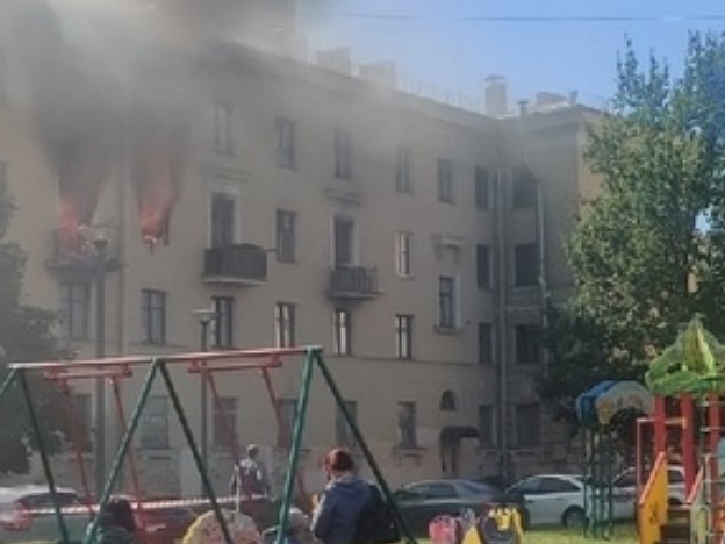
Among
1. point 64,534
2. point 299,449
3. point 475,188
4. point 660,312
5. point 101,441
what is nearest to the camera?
point 299,449

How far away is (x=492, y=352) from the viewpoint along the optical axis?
53657mm

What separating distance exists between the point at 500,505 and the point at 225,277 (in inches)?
569

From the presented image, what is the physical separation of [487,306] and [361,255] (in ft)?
22.2

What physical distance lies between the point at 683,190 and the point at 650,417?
1233 cm

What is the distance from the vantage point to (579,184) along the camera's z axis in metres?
52.0

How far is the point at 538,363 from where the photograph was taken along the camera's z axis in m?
52.8

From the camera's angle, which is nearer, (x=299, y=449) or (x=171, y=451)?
(x=299, y=449)

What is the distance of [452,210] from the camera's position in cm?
5196

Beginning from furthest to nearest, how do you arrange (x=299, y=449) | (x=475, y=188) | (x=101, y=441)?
(x=475, y=188) → (x=101, y=441) → (x=299, y=449)

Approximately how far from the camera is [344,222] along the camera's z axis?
159 feet

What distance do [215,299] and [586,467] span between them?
13.8 m

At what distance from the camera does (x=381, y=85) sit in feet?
143

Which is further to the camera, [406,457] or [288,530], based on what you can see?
[406,457]

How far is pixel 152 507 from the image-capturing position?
16386 mm

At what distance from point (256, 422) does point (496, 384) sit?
14537mm

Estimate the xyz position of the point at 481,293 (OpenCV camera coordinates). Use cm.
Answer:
(421, 76, 5353)

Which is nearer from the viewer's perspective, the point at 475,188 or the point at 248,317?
the point at 248,317

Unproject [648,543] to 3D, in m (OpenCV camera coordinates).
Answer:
(3.59, 3.41, 18.77)

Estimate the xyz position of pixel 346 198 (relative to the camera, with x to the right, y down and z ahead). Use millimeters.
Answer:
(-484, -2316, 47919)

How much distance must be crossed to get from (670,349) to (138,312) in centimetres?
2380

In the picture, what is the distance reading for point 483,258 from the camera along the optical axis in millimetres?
53901

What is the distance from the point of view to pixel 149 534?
12965 mm
